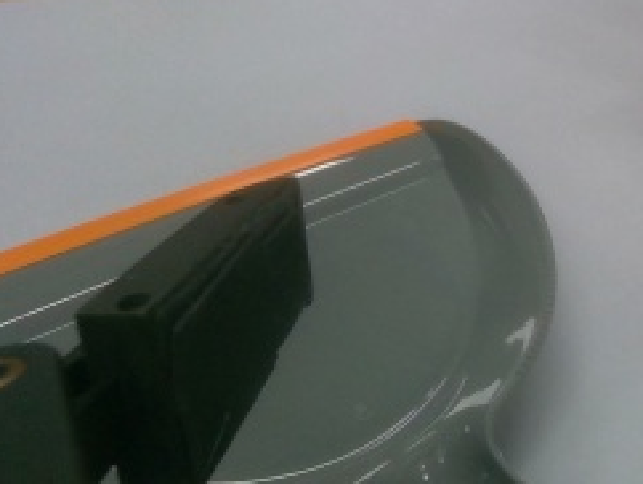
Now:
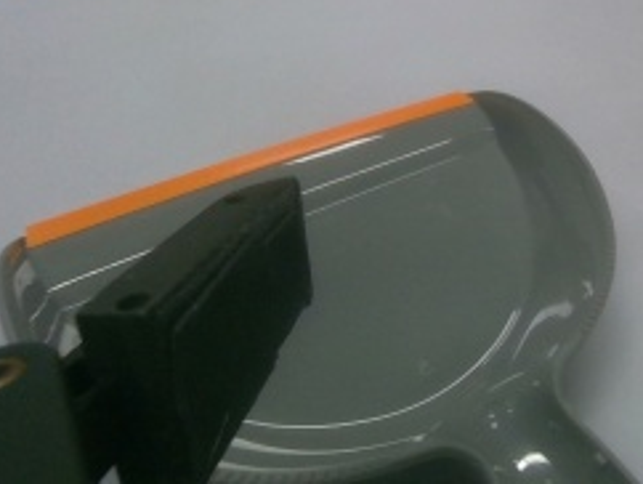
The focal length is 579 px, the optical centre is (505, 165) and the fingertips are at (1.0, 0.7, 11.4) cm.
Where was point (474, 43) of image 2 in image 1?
[426, 70]
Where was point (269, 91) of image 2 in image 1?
[219, 120]
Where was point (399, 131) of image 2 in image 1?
[357, 157]
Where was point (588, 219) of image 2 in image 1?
[533, 251]
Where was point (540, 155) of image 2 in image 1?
[488, 184]
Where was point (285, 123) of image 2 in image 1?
[236, 153]
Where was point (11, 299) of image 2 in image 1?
out of view
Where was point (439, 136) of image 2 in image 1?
[393, 164]
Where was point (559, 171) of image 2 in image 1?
[507, 200]
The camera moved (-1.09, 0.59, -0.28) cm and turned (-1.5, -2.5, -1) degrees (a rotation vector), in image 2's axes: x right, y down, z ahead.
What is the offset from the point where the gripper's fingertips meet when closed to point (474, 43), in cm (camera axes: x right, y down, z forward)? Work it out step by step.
In image 1: (426, 70)
Lens distortion: small
Corrected for the turn = (426, 70) rotated by (1.5, 2.5, 1) degrees = (453, 54)
Shift in x = 453 - 474 = -21 px
Pixels from centre = 453 - 505 = -52 px
Depth = (focal length · move right - pixels from centre · move ahead) / shift = (579 · (-1.09) - (-52) · (-0.28)) / (-21) = (-631.11 - 14.56) / (-21) = -645.67 / (-21) = 30.7 cm
Right of the camera = (x - centre x) · depth / focal length = (474 - 505) · 30.7 / 579 = -1.6 cm
Down from the camera = (y - centre y) · depth / focal length = (43 - 165) · 30.7 / 579 = -6.5 cm
Offset = (right, down, depth) - fingertips = (-1.6, -6.5, 30.7) - (1.0, 0.7, 11.4) = (-2.6, -7.2, 19.3) cm
Would the fingertips close on that exact spot? no
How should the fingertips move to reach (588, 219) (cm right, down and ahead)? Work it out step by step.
In image 1: (533, 251)
Lens distortion: small
Corrected for the turn = (533, 251) rotated by (1.5, 2.5, 1) degrees = (557, 236)
Shift in x = 557 - 588 = -31 px
Pixels from centre = 557 - 505 = 52 px
Depth = (focal length · move right - pixels from centre · move ahead) / shift = (579 · (-1.09) - 52 · (-0.28)) / (-31) = (-631.11 - (-14.56)) / (-31) = -616.55 / (-31) = 19.9 cm
Right of the camera = (x - centre x) · depth / focal length = (588 - 505) · 19.9 / 579 = 2.9 cm
Down from the camera = (y - centre y) · depth / focal length = (219 - 165) · 19.9 / 579 = 1.9 cm
Offset = (right, down, depth) - fingertips = (2.9, 1.9, 19.9) - (1.0, 0.7, 11.4) = (1.9, 1.2, 8.5) cm
Would the fingertips close on that exact spot? no
